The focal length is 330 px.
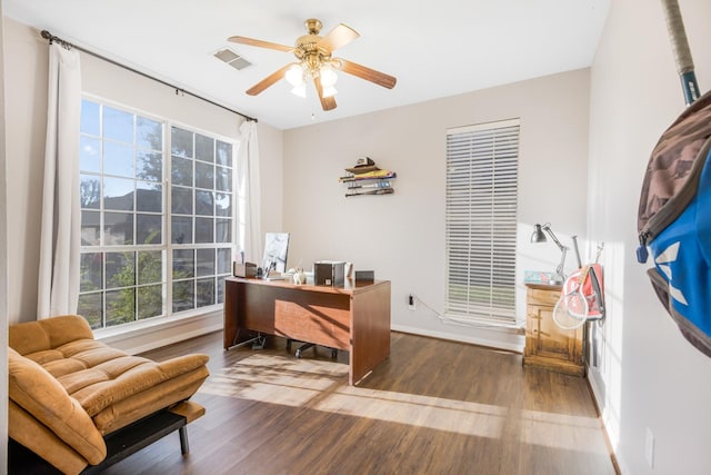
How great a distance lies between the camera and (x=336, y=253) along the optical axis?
15.3 ft

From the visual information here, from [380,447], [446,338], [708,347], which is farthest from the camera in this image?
[446,338]

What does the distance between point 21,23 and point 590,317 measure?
4.84 meters

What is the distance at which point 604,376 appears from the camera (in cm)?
222

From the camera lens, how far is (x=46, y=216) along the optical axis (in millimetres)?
2619

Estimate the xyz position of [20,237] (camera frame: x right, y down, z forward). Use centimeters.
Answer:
(-265, 0, 259)

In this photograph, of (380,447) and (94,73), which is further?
(94,73)

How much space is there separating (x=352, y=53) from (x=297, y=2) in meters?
0.73

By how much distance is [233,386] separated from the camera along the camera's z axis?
2646 millimetres

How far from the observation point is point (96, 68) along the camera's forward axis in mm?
3004

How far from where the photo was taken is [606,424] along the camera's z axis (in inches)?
81.9

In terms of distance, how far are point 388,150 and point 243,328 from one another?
276 cm

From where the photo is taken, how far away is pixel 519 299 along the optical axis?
3459mm

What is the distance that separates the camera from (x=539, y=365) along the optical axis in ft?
9.79

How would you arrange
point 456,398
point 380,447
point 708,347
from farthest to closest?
point 456,398 → point 380,447 → point 708,347

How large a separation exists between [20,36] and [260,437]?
350 cm

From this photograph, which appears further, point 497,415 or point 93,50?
point 93,50

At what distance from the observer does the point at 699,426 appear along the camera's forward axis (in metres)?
1.04

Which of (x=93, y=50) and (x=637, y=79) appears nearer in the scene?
(x=637, y=79)

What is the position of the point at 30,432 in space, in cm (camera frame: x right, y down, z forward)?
(-129, 77, 130)

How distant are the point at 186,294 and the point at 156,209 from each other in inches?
40.8

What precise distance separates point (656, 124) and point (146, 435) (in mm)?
2773

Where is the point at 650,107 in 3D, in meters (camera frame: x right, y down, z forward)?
(1.33, -0.59, 1.48)
